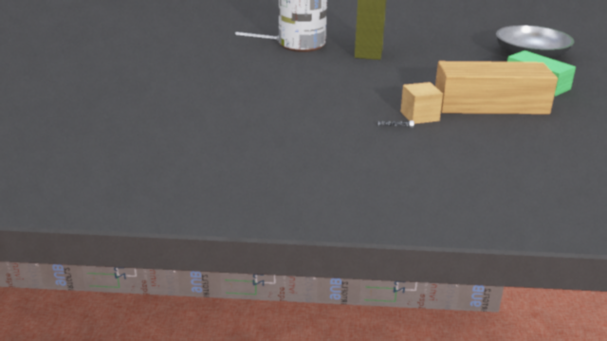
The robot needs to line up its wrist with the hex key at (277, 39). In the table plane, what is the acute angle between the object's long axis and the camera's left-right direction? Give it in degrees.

16

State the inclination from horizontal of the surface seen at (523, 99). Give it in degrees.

90

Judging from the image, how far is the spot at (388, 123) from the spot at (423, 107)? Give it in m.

0.035

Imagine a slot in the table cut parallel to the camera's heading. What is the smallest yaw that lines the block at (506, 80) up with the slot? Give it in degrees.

88

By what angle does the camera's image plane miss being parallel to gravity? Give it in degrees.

30

